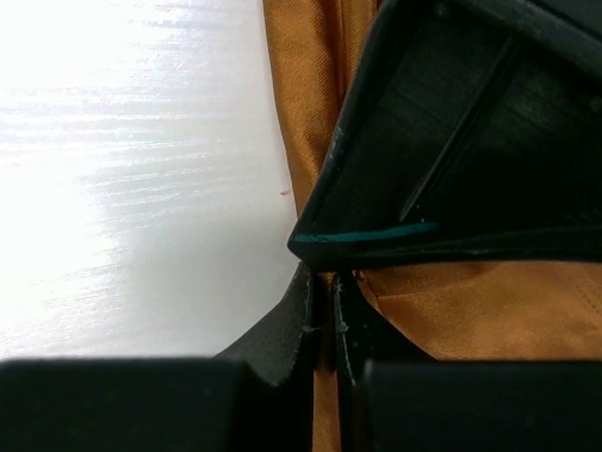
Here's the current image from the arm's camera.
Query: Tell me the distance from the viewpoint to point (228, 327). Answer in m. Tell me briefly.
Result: I'd estimate 0.151 m.
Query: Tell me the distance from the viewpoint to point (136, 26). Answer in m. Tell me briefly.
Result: I'd estimate 0.127 m.
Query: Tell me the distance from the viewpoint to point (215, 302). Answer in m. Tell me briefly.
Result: I'd estimate 0.148 m.
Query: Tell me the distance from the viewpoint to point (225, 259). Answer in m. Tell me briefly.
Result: I'd estimate 0.147 m.
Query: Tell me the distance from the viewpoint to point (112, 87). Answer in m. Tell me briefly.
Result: I'd estimate 0.129 m.
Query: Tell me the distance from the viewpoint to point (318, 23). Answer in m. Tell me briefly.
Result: I'd estimate 0.135 m.
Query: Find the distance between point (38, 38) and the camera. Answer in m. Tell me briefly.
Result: Point (38, 38) sits about 0.122 m away.
